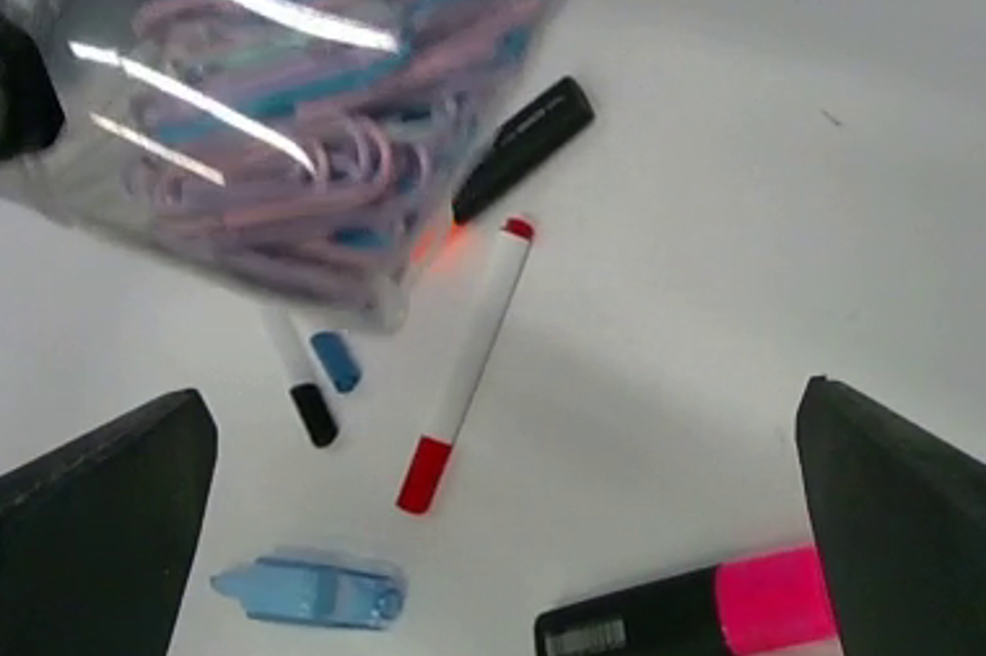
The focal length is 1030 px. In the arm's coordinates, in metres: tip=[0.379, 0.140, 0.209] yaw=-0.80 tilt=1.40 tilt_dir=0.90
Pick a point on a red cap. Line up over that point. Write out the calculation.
Red cap: at (426, 462)
Where the gripper would land: (503, 407)
Gap right in the picture ≈ -0.176 m
Gap up in the picture ≈ 0.068 m, ignoring height (the point only appears below the landing spot because of the viewpoint)
Picture right, in the arm's axes = (cos(yaw), sin(yaw)) = (cos(-0.80), sin(-0.80)) = (0.697, -0.717)
Picture up, in the arm's axes = (-sin(yaw), cos(yaw)) = (0.717, 0.697)
Move = gap right · picture right + gap up · picture up = -0.176 · (0.697, -0.717) + 0.068 · (0.717, 0.697) = (-0.074, 0.174) m
New position = tip + move = (0.379, 0.140) + (-0.074, 0.174) = (0.305, 0.314) m
Length of the move = √((-0.074)² + 0.174²) = 0.189 m
Lined up before the move (within 0.02 m)? 0.189 ≥ 0.02, so no
